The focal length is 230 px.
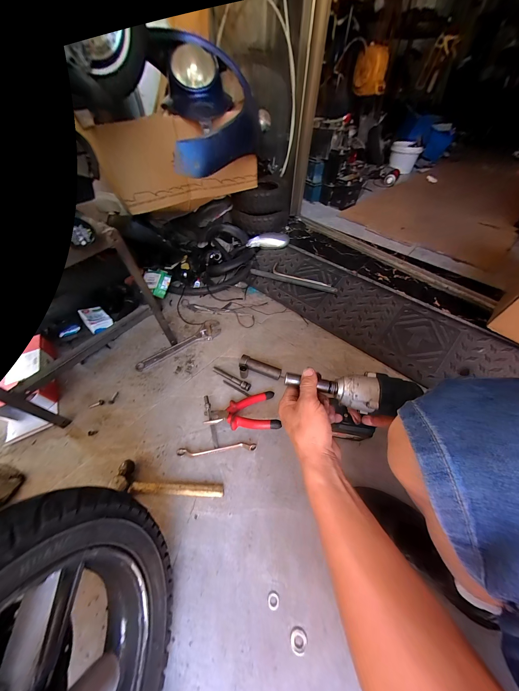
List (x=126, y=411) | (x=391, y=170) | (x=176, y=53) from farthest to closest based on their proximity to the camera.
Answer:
(x=391, y=170), (x=176, y=53), (x=126, y=411)

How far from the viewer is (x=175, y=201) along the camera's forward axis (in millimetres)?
874

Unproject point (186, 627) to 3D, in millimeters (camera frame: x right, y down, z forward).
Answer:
(-121, 465, 377)

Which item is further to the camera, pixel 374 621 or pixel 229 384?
pixel 229 384

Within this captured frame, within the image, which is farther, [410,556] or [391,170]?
[391,170]

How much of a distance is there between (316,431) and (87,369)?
0.713 meters

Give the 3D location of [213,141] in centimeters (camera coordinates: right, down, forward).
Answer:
(-12.7, -56.9, 63.6)

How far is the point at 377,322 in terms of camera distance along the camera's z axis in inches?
30.23

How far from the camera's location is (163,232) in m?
0.982

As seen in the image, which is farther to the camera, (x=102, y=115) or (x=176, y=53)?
(x=102, y=115)

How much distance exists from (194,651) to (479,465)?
1.727 ft

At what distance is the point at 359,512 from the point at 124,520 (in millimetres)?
311

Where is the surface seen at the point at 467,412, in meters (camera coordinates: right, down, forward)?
(0.147, 0.048, 0.162)

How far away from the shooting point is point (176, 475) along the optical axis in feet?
1.690

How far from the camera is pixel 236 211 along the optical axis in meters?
1.046

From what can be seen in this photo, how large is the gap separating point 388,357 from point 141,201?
0.992 m

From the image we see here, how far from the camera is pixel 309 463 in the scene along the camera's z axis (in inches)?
10.85

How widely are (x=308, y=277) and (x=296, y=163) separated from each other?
59.7cm

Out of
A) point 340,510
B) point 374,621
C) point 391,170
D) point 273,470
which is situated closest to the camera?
point 374,621

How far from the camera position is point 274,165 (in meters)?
1.066

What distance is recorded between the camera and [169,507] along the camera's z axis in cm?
47.9

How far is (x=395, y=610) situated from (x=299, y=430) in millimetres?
163

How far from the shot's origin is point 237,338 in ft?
2.543
